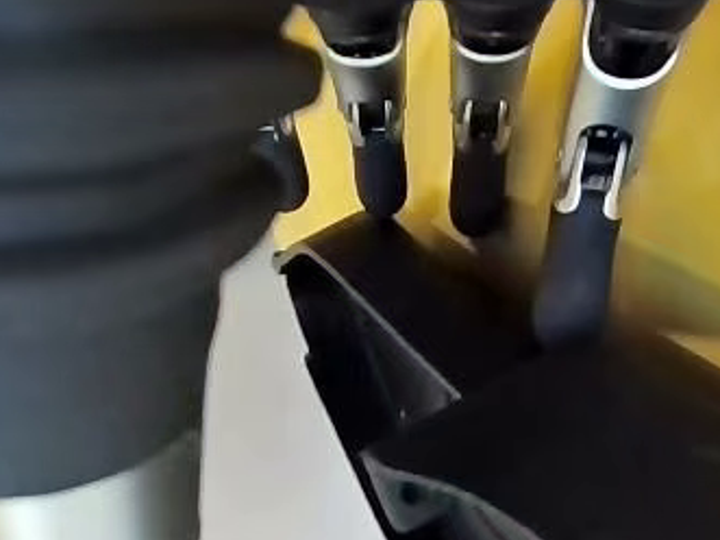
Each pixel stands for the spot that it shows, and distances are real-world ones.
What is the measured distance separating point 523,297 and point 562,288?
4.2cm

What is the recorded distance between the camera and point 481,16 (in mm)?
118

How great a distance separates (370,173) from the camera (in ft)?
0.59

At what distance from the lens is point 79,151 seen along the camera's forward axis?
51 mm

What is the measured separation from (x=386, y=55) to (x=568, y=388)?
0.243 ft

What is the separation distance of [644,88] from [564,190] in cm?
2.6

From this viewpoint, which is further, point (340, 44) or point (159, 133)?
point (340, 44)

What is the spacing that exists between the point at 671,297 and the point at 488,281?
0.05 meters

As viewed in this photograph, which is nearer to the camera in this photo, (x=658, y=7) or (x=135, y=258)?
(x=135, y=258)

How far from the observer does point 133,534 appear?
7.5 centimetres

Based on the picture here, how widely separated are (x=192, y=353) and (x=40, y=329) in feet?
0.05

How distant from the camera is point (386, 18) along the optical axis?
126 mm

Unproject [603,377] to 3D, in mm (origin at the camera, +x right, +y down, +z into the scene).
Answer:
(45, 20, 122)

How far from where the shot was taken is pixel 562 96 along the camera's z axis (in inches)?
6.70

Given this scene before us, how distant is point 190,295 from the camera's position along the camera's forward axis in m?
0.06

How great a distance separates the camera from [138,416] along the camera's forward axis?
68 millimetres

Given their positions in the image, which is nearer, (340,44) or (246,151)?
(246,151)

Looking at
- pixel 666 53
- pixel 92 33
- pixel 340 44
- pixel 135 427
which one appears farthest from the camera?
pixel 340 44

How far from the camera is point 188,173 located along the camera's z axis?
2.28 inches

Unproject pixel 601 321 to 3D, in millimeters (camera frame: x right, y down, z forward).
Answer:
(49, 10, 135)

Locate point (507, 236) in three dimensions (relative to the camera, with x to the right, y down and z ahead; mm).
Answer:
(40, -9, 183)

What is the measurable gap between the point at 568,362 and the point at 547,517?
3.5 centimetres

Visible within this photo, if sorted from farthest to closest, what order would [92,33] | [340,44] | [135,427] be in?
[340,44], [135,427], [92,33]
